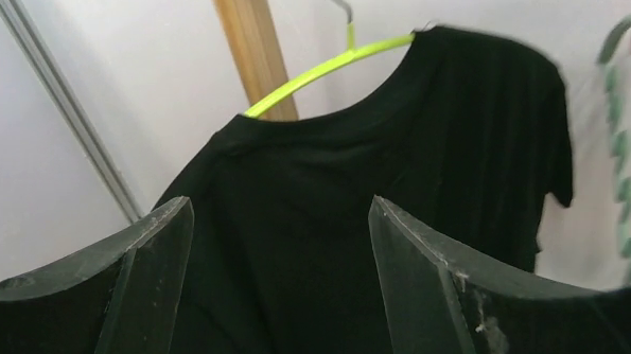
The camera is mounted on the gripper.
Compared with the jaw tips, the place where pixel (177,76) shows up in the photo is higher.
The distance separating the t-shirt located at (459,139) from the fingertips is 25.5 centimetres.
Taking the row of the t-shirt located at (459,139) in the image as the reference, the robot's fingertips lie below it.
